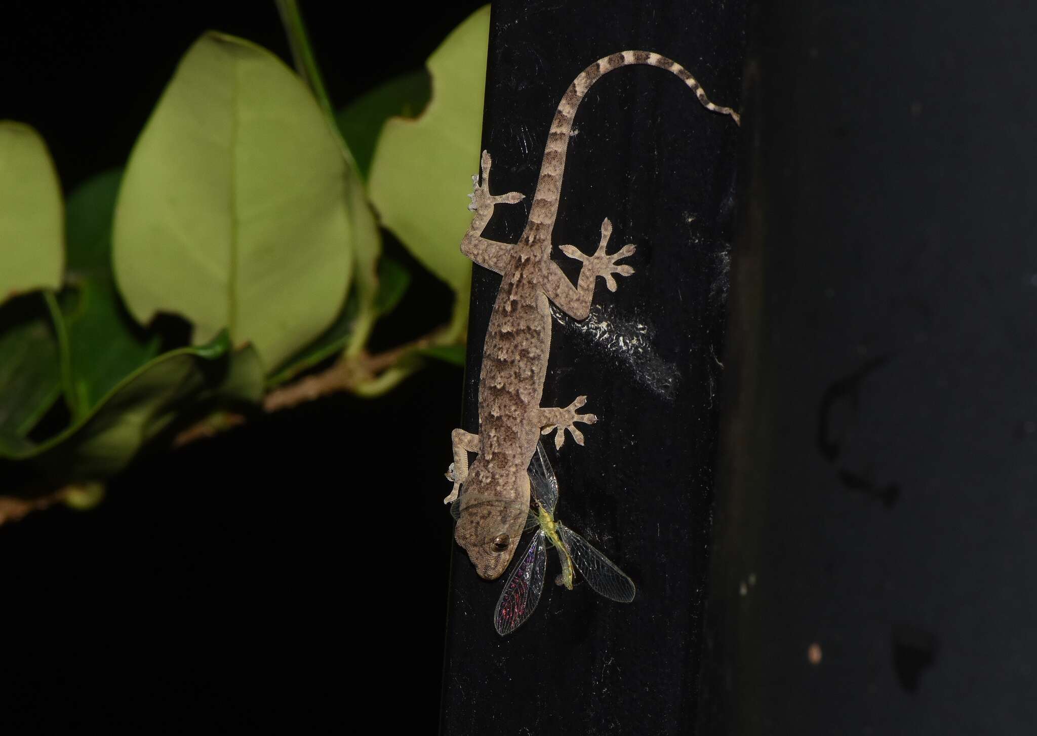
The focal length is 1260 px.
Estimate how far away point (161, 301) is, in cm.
21.9
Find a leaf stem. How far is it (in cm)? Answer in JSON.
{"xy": [63, 353], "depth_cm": 20.9}
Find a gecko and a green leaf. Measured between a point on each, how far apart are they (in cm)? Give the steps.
Gecko: pixel (527, 333), depth ≈ 22.5 cm
Green leaf: pixel (238, 203), depth ≈ 21.0 cm
Offset in the image plane ≈ 5.3 cm
Depth offset = 22.5 - 21.0 = 1.5 cm
Distance = sqrt(offset in the image plane^2 + depth offset^2) = sqrt(5.3^2 + 1.5^2) = 5.5 cm
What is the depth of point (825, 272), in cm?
14.0
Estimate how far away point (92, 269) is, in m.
0.238
